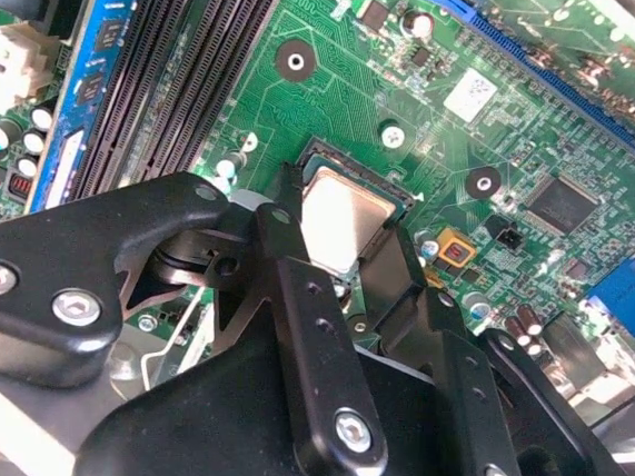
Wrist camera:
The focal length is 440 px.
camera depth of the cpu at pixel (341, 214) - 15.0 centimeters
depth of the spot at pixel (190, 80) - 13.1 centimeters
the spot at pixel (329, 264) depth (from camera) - 16.0 centimeters
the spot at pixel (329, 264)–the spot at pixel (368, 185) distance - 3.2 centimeters
